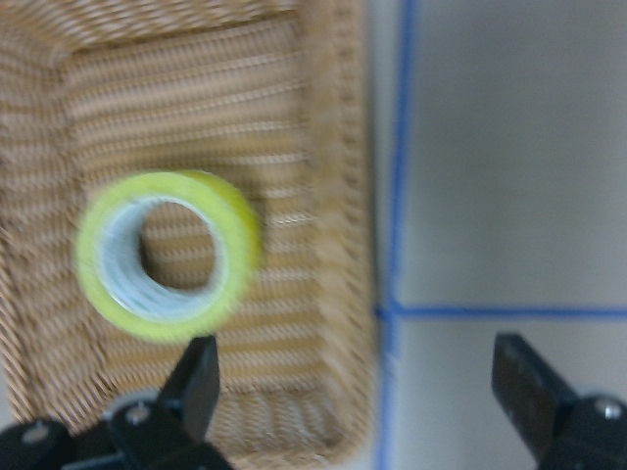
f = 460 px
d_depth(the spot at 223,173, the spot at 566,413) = 22.9 centimeters
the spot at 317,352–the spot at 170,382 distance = 24.6 centimeters
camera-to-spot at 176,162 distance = 33.5 centimeters
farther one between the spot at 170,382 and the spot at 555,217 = the spot at 555,217
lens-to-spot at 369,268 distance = 33.9 centimeters
